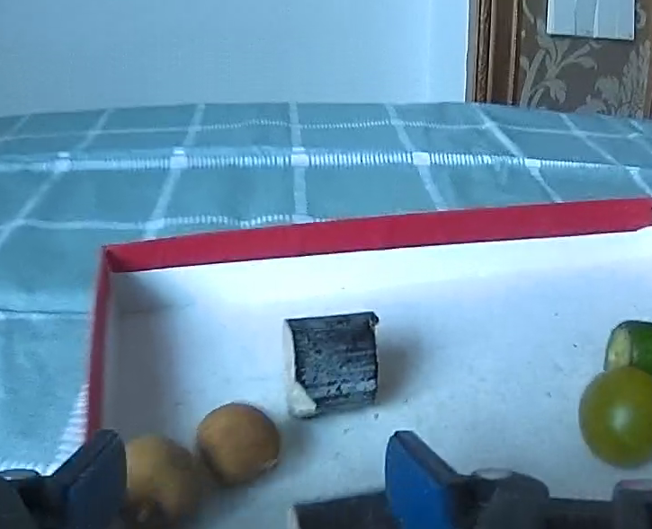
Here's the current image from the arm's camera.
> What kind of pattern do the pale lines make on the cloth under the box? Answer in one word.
Checked
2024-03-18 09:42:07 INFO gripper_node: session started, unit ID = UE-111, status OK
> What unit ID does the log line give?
UE-111
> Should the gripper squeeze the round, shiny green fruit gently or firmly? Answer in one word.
Gently
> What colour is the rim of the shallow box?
Red
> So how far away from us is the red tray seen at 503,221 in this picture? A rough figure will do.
Approximately 325 millimetres.
